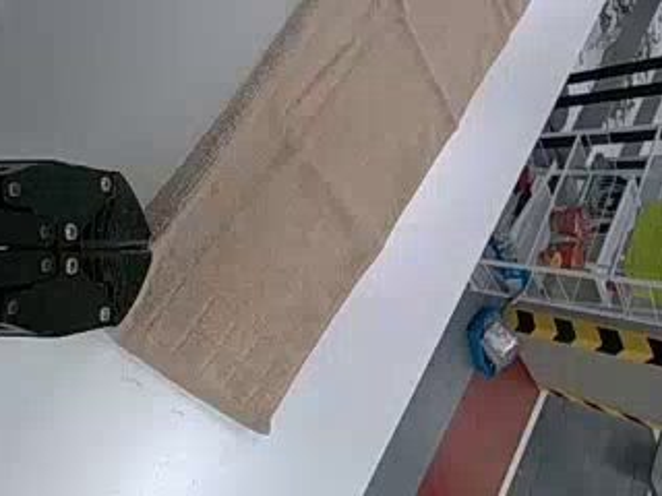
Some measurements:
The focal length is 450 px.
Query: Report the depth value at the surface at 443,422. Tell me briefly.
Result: Somewhere near 218 cm.
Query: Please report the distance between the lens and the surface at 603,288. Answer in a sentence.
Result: It's 208 cm away.
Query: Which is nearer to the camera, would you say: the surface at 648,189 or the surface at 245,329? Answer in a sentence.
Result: The surface at 245,329 is the nearer one.
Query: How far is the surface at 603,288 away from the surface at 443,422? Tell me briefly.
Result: roughly 95 cm
